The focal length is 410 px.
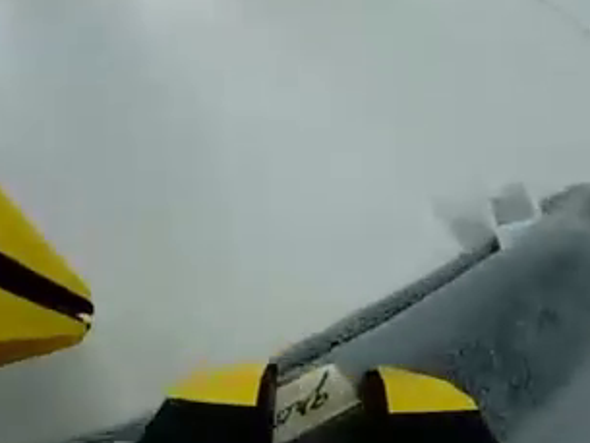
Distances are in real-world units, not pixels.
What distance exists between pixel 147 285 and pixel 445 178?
145 mm

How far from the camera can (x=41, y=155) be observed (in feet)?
0.628

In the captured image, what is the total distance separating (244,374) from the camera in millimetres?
102

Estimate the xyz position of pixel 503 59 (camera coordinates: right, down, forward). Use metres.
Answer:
(0.149, -0.113, 0.247)

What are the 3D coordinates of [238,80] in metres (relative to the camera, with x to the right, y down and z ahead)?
(-0.033, -0.080, 0.223)

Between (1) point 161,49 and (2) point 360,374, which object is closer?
(2) point 360,374

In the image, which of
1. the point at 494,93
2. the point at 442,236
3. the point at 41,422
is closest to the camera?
the point at 41,422

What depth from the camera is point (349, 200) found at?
18.3cm

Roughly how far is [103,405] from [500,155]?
221 millimetres

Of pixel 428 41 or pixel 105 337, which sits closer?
pixel 105 337

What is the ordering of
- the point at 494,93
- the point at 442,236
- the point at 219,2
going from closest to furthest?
the point at 442,236 < the point at 494,93 < the point at 219,2

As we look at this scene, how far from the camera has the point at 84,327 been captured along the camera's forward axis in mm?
98

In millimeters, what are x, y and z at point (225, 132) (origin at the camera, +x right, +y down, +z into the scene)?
(-35, -44, 202)

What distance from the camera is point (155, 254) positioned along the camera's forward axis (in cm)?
16.6

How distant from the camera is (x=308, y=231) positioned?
17.5cm

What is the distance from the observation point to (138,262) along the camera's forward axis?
0.538ft

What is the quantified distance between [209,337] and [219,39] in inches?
7.39

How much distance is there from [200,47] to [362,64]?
0.104m

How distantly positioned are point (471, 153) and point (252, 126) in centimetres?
11.6

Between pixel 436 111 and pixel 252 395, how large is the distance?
18.4 cm

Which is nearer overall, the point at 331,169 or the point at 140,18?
the point at 331,169

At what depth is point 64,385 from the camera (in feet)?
0.442

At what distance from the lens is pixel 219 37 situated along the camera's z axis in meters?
0.245
